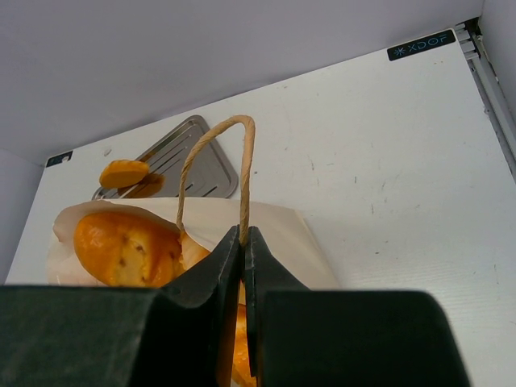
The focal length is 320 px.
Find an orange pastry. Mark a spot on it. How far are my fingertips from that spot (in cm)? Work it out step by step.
Where the fingertips would meet: at (244, 233), depth ≈ 14.9 cm
Orange pastry: at (124, 249), depth ≈ 31.9 cm
Forward = object depth − fingertip depth = 31.9 − 14.9 = 17.0 cm
Right of the fingertips ≈ -12.9 cm
Down from the fingertips ≈ 3.5 cm
Straight-line distance = √(forward² + right² + down²) = √(17.0² + (-12.9)² + 3.5²) = 21.6 cm
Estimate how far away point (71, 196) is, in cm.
83.8
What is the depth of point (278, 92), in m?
0.67
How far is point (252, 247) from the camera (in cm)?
11.2
